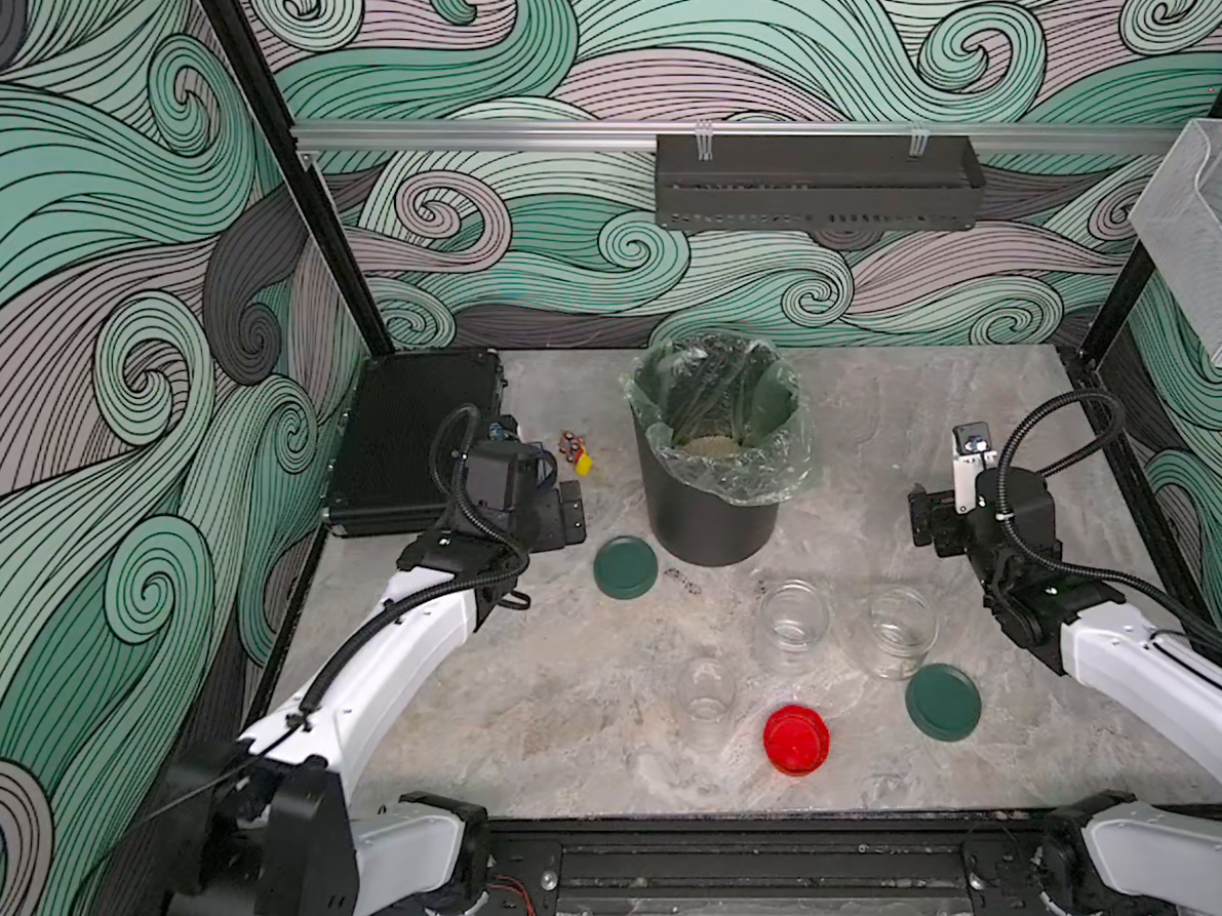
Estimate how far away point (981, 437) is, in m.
0.744
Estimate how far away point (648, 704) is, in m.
0.870
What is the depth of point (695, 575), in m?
0.977
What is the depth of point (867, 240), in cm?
112.8
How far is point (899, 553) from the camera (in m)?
0.998
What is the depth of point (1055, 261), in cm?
114.7
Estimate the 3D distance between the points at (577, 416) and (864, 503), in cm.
44.8
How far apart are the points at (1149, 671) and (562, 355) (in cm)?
93.9
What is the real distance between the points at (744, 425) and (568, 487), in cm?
29.1
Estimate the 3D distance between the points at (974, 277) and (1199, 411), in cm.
36.5
